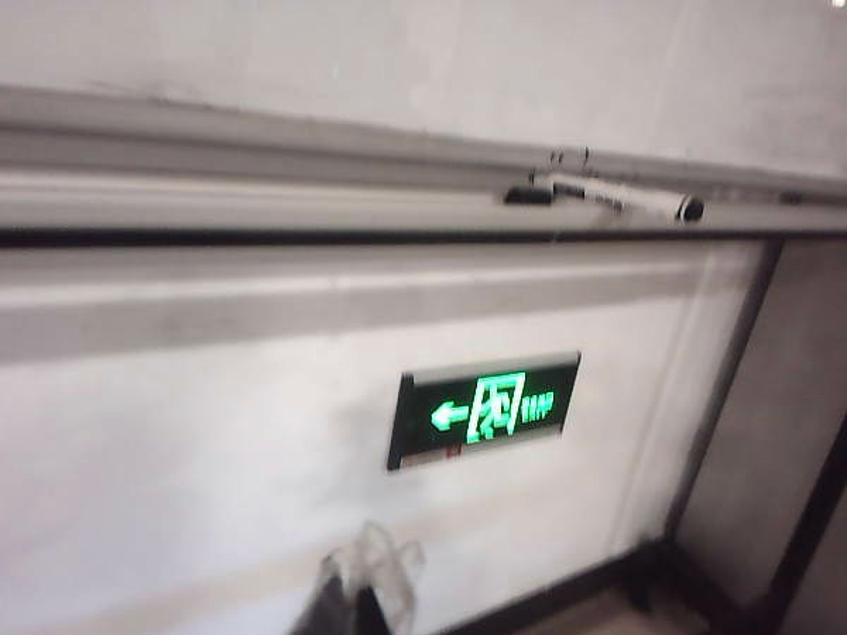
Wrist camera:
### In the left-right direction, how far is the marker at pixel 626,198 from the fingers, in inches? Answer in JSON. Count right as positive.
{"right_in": 6.0}

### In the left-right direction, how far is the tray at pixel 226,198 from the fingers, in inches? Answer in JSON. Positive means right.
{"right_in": -3.5}

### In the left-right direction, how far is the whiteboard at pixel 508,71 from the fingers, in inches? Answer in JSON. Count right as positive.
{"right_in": 2.9}

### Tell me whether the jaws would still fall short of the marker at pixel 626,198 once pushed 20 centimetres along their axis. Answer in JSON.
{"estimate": true}

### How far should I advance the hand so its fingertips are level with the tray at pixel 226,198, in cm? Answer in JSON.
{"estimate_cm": 26.7}

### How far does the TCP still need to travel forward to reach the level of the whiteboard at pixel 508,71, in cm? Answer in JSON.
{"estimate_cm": 40.5}

